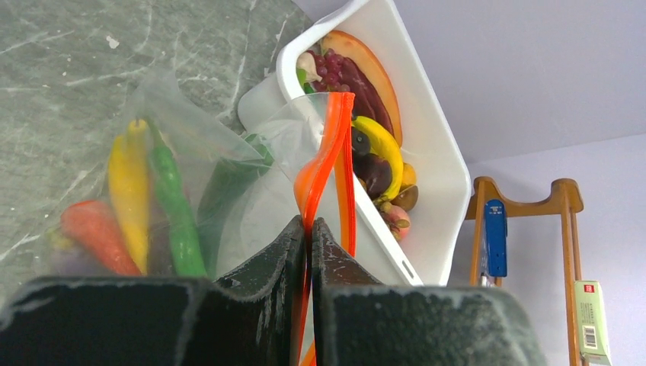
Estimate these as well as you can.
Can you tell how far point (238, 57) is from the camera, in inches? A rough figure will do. About 18 in from the camera.
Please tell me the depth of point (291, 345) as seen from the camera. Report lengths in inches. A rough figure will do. It's about 3 in away.
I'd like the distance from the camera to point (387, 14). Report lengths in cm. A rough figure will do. Approximately 52 cm.
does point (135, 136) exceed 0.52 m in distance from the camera nope
